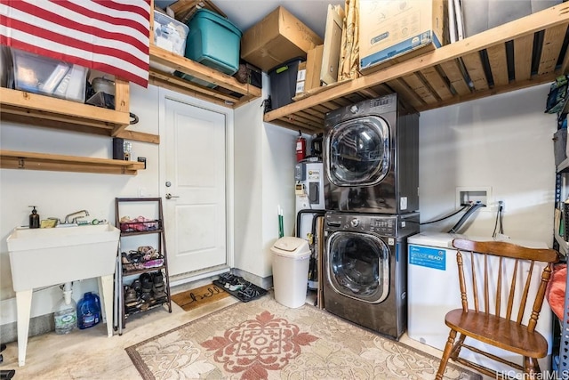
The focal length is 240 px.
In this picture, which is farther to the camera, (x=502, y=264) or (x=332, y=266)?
(x=332, y=266)

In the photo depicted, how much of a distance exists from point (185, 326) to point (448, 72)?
284cm

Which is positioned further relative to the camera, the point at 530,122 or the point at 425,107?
the point at 425,107

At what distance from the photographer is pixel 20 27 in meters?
1.40

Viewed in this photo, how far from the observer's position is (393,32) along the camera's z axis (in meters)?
1.55

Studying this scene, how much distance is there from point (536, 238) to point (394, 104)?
1519mm

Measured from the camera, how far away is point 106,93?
5.90 ft

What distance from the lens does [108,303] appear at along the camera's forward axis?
1826 mm

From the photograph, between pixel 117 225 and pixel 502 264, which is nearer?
pixel 502 264

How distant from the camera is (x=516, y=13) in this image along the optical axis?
1303mm

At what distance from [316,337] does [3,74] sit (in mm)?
2744

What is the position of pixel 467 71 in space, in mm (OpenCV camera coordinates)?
(1322, -856, 1719)

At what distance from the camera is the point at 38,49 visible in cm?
146

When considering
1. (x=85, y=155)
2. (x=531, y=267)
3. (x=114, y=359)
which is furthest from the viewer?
(x=85, y=155)

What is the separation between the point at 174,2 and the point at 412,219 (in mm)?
2924

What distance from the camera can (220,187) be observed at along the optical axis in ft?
10.2

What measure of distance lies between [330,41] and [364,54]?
43 cm

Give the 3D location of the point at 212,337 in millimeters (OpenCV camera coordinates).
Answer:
(-555, 1144, 1841)

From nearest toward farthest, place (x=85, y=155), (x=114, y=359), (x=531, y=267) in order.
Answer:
(x=531, y=267) → (x=114, y=359) → (x=85, y=155)

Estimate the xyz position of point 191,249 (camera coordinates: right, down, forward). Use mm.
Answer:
(-1107, 710, 2830)

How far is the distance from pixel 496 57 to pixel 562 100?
538mm

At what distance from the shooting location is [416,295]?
5.89ft

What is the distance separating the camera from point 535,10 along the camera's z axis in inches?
48.6
